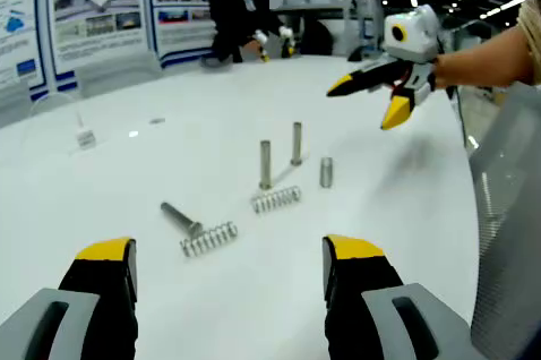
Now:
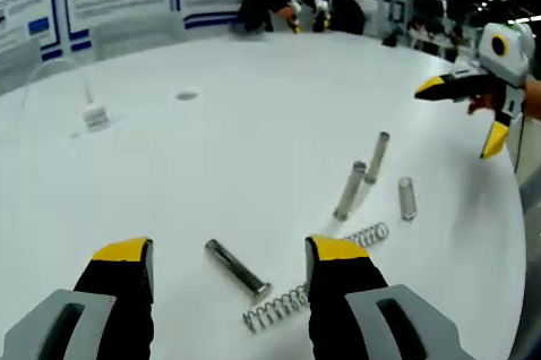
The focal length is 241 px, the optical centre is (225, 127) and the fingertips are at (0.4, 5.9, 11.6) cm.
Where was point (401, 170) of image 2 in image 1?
[328, 154]
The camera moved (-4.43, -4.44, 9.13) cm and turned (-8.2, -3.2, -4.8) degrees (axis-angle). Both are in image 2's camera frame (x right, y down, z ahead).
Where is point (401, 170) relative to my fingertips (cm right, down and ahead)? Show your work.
Match in image 1: (328, 154)
Lens distortion: too large to triangulate
Depth by eye: about 22.9 cm
Right of the camera: about 21.1 cm
Down from the camera: about 5.2 cm
From the fingertips = (right, down, depth) - fingertips = (21.1, 5.2, 22.9) - (0.4, 5.9, 11.6) = (20.7, -0.7, 11.3) cm
Between the fingers? no
